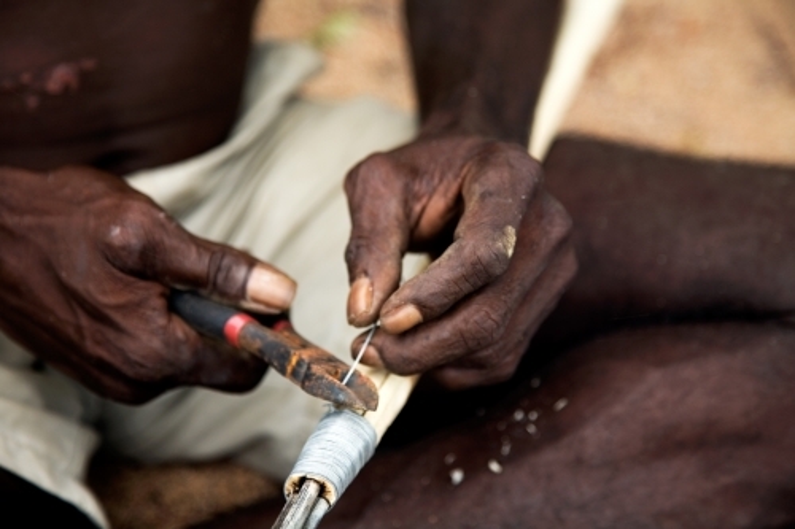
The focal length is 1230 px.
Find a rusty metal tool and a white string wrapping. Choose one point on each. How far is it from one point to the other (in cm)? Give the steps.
Rusty metal tool: pixel (279, 350), depth ≈ 51.4 cm
White string wrapping: pixel (334, 453), depth ≈ 47.2 cm
Difference across the image ≈ 4.5 cm
Depth difference = 51.4 - 47.2 = 4.2 cm
Total distance = sqrt(difference across the image^2 + depth difference^2) = sqrt(4.5^2 + 4.2^2) = 6.2 cm
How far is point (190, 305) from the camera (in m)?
0.550
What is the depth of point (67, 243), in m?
0.560
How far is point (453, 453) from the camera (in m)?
0.603
